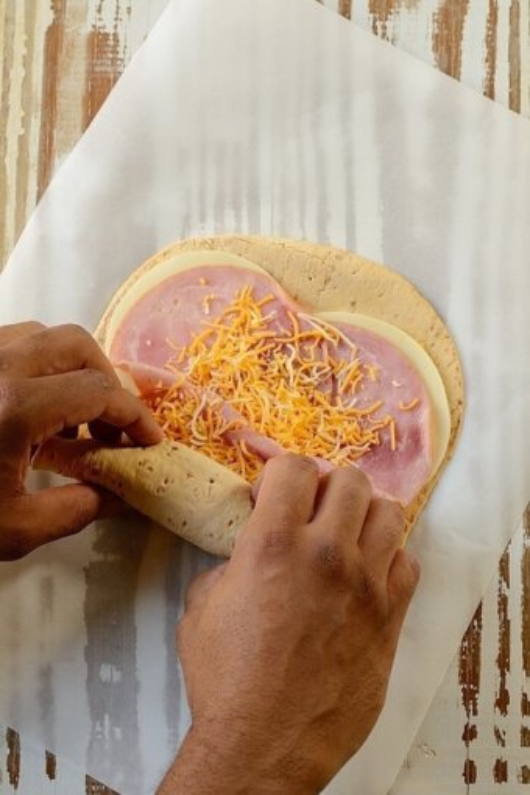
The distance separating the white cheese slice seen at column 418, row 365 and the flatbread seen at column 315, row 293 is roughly 7.0 cm.
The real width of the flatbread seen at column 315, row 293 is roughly 19.9 cm.
